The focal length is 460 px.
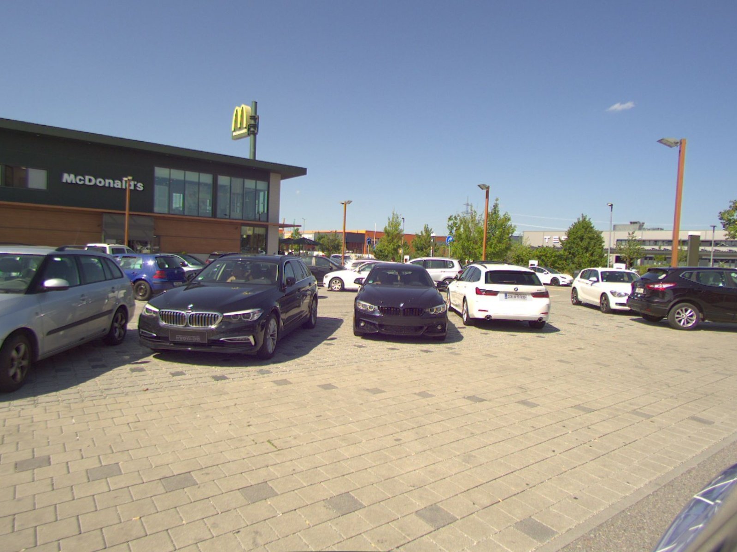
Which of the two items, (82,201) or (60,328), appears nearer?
(60,328)

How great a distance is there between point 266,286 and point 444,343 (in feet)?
11.2

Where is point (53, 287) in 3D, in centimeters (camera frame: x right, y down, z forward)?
(-373, 13, 519)

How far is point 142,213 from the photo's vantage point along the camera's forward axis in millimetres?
34310

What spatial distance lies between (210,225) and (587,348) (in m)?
35.8

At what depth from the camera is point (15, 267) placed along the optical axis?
19.7 ft

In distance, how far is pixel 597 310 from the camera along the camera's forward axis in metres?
15.5

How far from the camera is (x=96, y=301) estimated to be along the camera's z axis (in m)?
6.14

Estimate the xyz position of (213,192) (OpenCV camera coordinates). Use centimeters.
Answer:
(-1357, -709, 3927)

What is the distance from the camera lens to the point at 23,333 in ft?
15.4

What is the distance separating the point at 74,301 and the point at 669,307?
42.6 ft

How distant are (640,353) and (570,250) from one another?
37025 mm

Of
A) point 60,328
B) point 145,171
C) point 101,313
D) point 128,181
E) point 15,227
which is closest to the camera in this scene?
point 60,328

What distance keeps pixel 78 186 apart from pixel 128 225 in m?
4.39

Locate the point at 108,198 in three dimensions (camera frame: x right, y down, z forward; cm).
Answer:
(-2015, -577, 3415)

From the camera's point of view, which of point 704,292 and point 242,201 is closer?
point 704,292

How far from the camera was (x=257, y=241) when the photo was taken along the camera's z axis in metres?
51.3

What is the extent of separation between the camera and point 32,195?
31.2 meters

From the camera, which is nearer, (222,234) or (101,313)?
(101,313)

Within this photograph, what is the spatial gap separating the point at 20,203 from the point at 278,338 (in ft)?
106

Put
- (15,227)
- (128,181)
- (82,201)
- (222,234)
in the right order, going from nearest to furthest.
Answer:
(128,181) < (15,227) < (82,201) < (222,234)

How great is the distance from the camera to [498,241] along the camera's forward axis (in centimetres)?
2867

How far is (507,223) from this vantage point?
1133 inches
